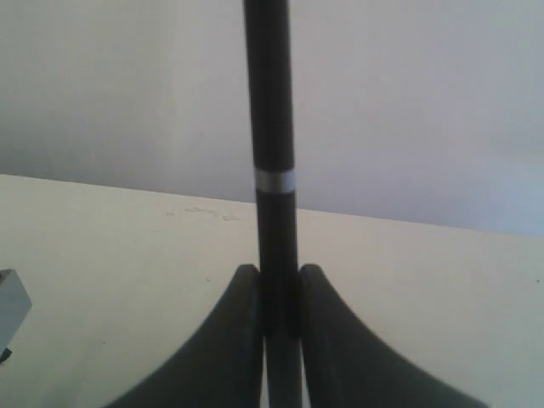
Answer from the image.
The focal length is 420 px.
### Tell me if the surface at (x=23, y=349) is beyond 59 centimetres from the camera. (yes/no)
no

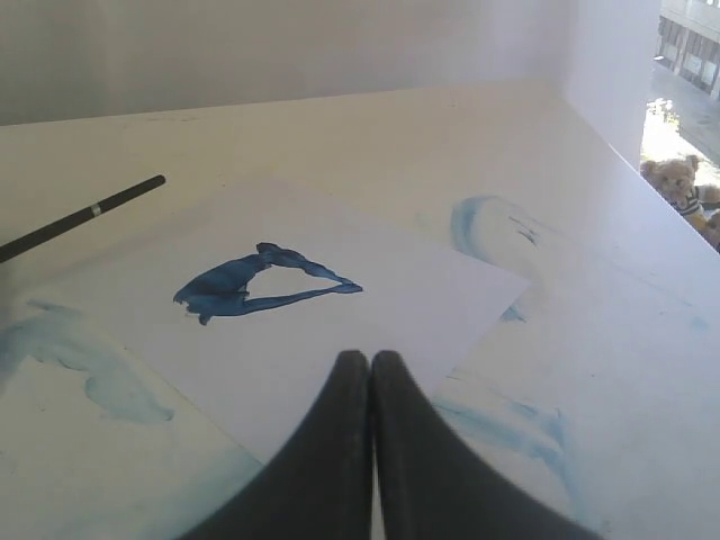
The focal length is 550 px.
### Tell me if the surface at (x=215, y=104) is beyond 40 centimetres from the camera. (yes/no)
yes

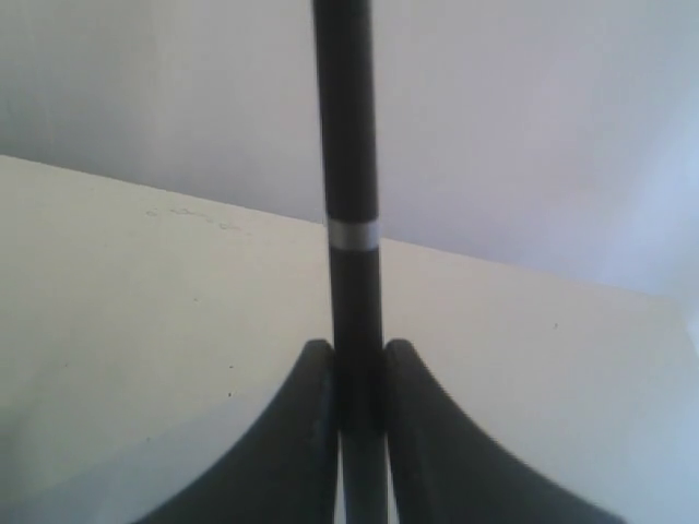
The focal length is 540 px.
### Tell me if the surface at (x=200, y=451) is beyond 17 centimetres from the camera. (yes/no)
yes

